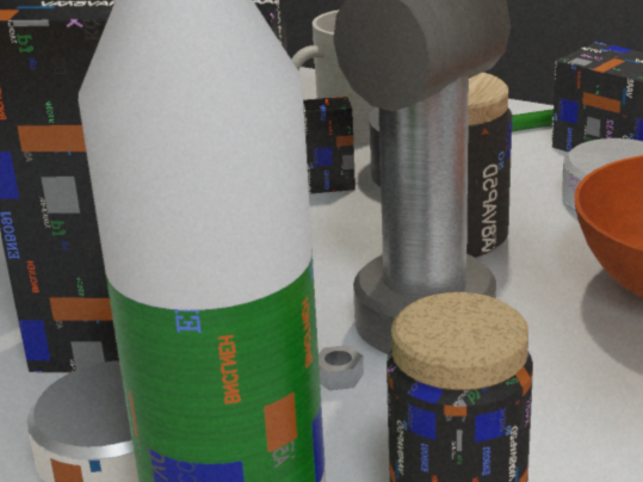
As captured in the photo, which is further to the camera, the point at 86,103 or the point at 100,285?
the point at 100,285

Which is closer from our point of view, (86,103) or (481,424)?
(86,103)

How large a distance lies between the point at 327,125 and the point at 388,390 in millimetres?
396

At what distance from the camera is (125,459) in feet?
1.90

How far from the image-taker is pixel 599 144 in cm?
87.8

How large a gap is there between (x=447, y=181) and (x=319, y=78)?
35.3 centimetres

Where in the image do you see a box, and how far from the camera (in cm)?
[636, 100], 88.8 cm

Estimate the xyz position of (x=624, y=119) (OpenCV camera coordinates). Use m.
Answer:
(0.241, -0.096, 0.902)

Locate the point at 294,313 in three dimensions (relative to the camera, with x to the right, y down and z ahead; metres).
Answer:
(-0.011, 0.030, 0.479)

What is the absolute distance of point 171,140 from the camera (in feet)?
1.39

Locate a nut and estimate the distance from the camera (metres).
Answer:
(340, 368), 0.666 metres

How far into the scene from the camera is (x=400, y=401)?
504 millimetres

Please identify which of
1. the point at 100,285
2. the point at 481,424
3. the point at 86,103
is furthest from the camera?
the point at 100,285

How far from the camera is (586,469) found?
59.5 cm

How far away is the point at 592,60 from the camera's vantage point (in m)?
0.92

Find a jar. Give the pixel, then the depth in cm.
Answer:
(459, 414), 48.9 cm

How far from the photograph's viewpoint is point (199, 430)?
485 millimetres

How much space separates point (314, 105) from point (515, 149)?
7.49 inches

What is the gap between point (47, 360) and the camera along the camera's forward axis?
0.70m
